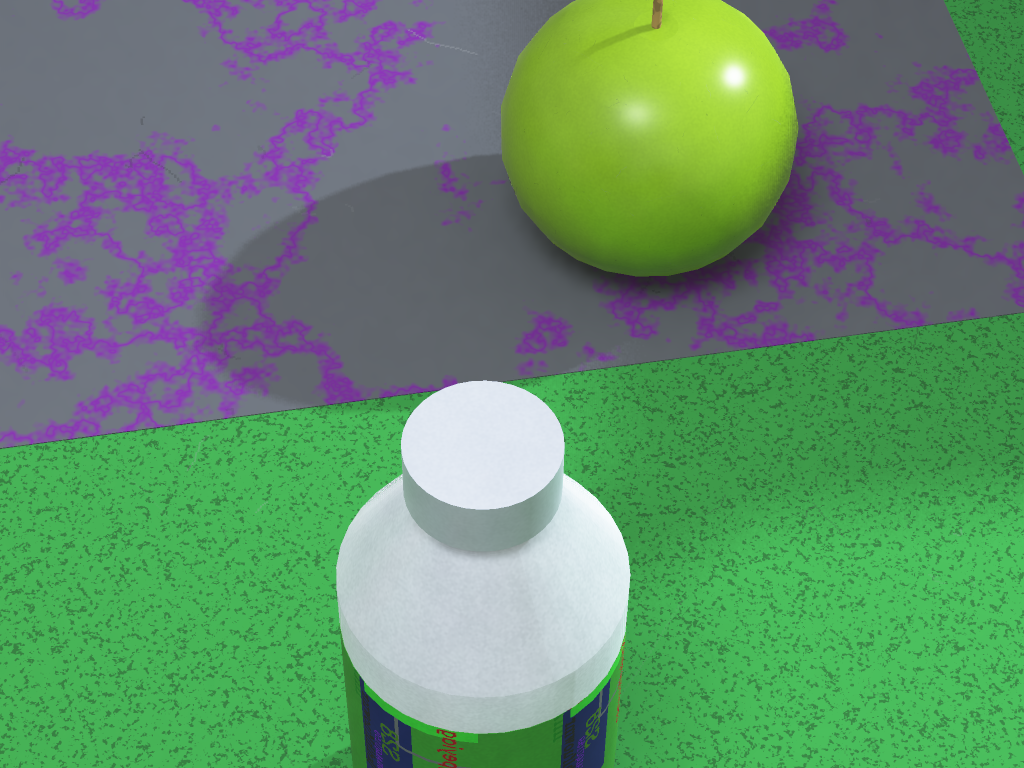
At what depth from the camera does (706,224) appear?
0.571m

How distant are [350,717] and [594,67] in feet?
0.621

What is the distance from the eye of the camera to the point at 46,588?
0.544 m

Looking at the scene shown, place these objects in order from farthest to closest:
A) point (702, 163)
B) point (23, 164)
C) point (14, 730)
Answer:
1. point (23, 164)
2. point (702, 163)
3. point (14, 730)

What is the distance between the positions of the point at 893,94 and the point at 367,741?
0.297 meters

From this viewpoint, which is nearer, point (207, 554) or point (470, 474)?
point (470, 474)

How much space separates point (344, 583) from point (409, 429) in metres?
0.041

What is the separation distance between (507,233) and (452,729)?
223mm

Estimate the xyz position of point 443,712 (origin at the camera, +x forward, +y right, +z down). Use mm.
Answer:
(424, -13, 63)

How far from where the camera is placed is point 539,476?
15.75 inches

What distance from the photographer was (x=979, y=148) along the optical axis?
2.117ft

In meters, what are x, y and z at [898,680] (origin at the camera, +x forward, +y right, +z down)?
(0.530, 0.093, 0.071)

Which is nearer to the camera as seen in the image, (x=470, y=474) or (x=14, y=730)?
(x=470, y=474)

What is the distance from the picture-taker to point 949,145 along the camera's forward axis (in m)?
0.646

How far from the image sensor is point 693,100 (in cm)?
55.8

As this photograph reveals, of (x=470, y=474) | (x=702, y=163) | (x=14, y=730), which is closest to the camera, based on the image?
(x=470, y=474)

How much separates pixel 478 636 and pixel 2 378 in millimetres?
221

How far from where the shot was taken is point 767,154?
57.0 centimetres

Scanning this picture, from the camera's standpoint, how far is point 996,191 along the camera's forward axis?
0.634 m

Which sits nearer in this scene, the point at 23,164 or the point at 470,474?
the point at 470,474

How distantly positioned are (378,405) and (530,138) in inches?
3.17

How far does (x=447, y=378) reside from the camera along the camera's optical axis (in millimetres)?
588

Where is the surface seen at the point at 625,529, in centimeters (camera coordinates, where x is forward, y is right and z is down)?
(55.7, 2.9, 3.7)
